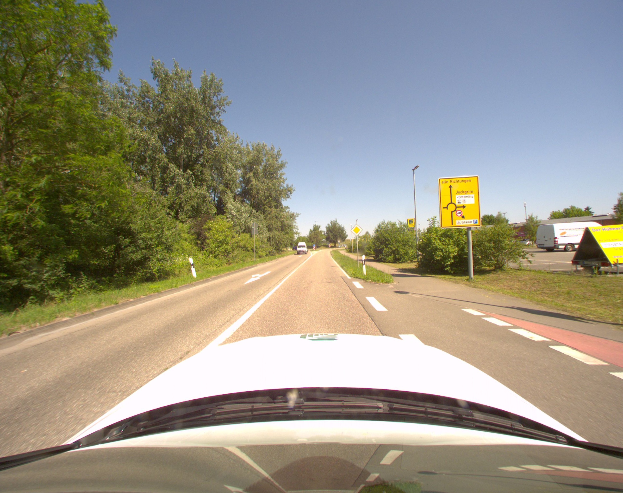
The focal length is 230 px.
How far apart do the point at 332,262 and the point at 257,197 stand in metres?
21.8

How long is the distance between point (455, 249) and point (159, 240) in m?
14.6

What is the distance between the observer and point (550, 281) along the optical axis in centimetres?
815

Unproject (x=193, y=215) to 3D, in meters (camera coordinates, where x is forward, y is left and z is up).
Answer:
(28.47, 14.94, 3.60)

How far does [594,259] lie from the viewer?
9358 mm

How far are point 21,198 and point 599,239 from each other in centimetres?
1886

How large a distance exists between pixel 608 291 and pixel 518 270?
14.1 ft

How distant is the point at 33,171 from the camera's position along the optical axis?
6.46 metres

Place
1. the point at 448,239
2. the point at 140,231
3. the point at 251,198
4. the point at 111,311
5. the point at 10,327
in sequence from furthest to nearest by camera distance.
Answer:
1. the point at 251,198
2. the point at 448,239
3. the point at 140,231
4. the point at 111,311
5. the point at 10,327

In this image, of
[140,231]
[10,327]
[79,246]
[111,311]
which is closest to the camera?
[10,327]

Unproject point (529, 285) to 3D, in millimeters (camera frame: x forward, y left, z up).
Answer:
(8142, -7449, -1393)

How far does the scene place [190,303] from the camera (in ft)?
20.9

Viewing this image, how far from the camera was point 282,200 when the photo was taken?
42.3 meters

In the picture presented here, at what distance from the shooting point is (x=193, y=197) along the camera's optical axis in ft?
95.1

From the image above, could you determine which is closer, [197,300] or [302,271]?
[197,300]

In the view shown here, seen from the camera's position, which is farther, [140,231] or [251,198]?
[251,198]

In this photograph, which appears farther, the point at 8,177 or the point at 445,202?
the point at 445,202

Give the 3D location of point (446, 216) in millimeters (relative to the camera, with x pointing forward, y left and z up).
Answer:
(10227, -5720, 1242)

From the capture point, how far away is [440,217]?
10128 mm

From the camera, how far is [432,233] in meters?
12.5

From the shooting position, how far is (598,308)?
5.39 m

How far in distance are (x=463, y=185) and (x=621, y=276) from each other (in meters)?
5.68

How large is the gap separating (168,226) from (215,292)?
5525 millimetres
